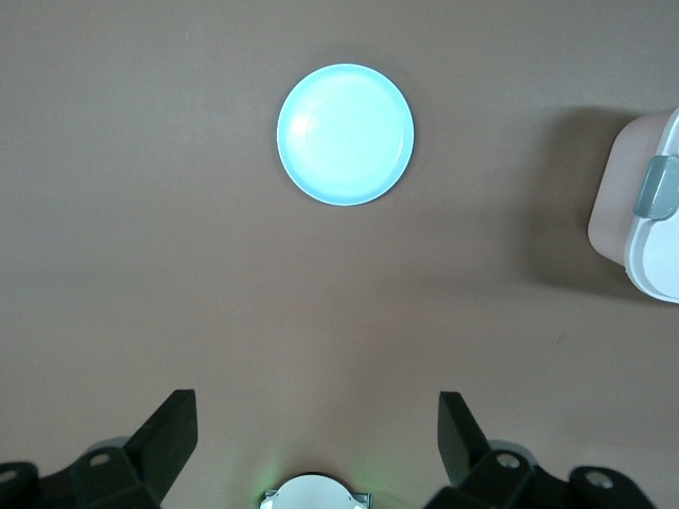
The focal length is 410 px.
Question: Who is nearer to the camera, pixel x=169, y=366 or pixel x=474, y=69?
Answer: Pixel x=474, y=69.

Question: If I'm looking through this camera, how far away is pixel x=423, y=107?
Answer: It's about 55.4 cm away.

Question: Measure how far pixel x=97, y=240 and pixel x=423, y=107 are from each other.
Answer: I get 51.6 cm.

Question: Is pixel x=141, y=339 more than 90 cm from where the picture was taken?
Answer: no

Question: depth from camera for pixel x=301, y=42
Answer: The camera is 54.0 cm from pixel x=301, y=42.

